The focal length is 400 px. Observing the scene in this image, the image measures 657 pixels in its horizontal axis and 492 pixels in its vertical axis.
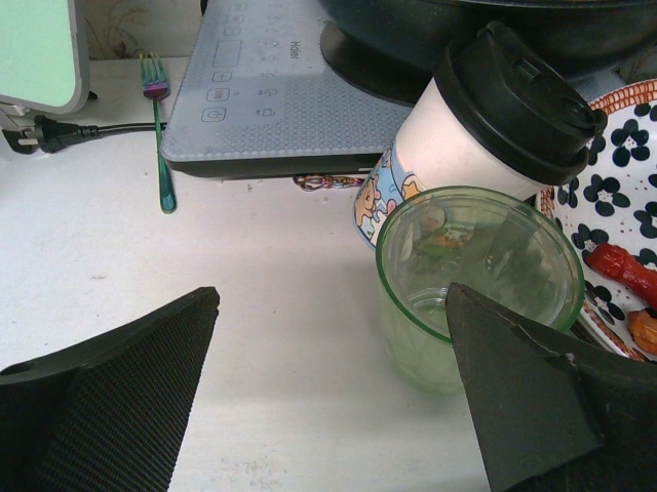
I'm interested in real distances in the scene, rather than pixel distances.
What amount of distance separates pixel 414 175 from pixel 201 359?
133 mm

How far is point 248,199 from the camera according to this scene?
0.310 m

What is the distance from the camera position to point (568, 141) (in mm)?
168

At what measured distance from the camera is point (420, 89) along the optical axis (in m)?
0.290

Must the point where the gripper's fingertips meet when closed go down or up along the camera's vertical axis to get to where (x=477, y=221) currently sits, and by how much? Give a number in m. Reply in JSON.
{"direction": "up", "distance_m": 0.031}

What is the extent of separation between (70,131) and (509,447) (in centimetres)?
39.4

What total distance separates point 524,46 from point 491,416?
17.5 centimetres

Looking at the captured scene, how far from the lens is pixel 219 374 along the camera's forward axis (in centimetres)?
23.0

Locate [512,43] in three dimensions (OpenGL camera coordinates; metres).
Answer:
(0.085, 0.097, -0.188)

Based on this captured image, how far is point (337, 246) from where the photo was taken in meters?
0.282

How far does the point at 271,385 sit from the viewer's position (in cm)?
22.5

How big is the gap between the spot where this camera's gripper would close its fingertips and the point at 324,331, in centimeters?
10.1

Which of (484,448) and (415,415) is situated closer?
(484,448)

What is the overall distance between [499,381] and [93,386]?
0.092m

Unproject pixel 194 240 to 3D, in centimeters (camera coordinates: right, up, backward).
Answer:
(-9.8, 0.6, -28.7)

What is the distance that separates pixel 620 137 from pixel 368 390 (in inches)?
8.72

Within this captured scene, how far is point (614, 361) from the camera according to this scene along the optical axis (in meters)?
0.077

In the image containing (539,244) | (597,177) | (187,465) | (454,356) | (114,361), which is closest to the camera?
(114,361)

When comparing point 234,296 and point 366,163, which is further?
point 366,163

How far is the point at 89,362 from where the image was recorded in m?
0.080

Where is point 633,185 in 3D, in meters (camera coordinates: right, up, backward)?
(0.189, 0.040, -0.250)

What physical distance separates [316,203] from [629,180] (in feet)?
0.678

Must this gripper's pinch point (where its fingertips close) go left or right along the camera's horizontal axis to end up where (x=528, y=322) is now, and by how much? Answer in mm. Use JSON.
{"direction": "right", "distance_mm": 56}

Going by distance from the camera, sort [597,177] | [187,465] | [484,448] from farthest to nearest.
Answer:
[597,177], [187,465], [484,448]

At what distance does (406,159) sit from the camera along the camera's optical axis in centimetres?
20.8

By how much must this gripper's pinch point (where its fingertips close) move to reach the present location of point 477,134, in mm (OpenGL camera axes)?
(67, 66, -20)

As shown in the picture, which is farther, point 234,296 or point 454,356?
point 234,296
